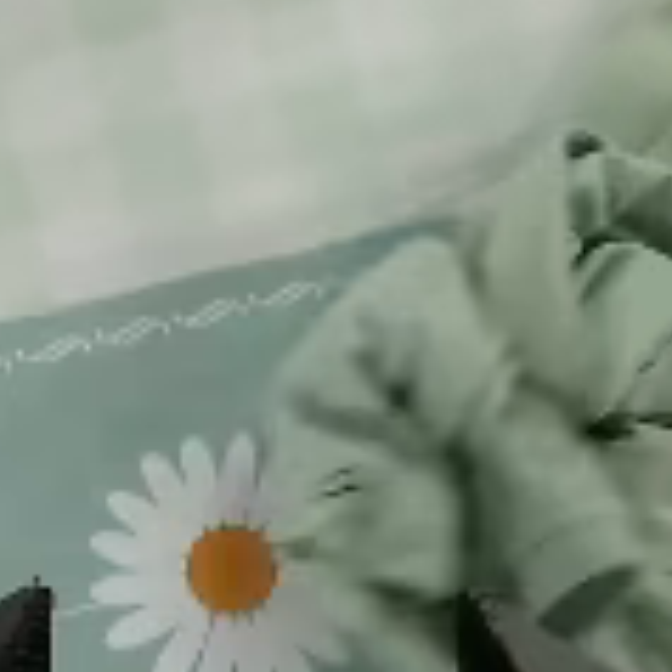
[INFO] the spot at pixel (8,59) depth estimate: 60.9 cm
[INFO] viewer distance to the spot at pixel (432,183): 61.4 cm
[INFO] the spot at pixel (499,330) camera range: 59.9 cm
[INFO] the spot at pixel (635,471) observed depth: 59.0 cm
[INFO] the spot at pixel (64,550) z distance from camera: 55.6 cm
